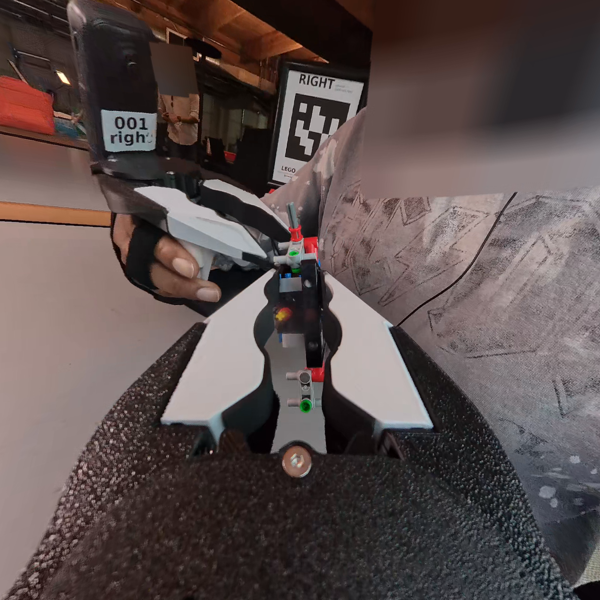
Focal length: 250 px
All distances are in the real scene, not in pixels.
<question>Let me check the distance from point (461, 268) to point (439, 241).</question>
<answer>Best guess: 29 mm.</answer>
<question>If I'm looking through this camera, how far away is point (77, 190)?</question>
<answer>Looks like 610 mm.</answer>
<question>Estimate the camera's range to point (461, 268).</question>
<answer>193 mm.</answer>
